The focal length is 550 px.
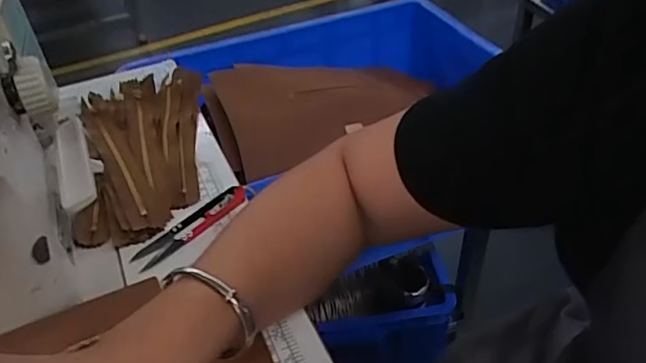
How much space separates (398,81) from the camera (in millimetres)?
875

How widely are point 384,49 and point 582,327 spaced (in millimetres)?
693

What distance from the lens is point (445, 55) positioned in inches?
34.90

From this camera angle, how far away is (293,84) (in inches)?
29.13

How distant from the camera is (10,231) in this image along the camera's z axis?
0.320 meters

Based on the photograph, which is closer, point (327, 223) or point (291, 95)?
point (327, 223)

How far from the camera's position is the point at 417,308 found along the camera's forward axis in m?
0.863

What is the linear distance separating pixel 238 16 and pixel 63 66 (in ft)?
3.233

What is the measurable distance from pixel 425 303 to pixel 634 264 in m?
0.623

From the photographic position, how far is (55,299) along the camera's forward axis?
37.1cm

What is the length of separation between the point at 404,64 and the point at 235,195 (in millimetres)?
755

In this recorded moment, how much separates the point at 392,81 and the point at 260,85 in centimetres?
23.3

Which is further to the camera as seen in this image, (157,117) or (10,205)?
(157,117)

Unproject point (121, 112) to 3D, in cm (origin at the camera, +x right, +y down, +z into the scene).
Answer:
(-20.1, -6.9, 54.5)

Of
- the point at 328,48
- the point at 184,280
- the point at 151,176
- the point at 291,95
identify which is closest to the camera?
the point at 184,280

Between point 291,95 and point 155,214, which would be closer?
point 155,214

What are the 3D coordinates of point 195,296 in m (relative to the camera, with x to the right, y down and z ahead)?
(-0.067, 0.060, 0.285)

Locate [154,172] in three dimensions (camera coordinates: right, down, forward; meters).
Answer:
(-0.150, -0.008, 0.486)

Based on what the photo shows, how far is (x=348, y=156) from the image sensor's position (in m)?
0.364

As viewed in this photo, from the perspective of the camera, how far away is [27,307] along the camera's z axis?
0.361m

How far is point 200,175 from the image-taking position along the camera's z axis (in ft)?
1.621

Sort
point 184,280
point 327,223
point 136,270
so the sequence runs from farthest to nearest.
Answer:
point 136,270 > point 327,223 > point 184,280

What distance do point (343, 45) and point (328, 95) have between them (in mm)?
215
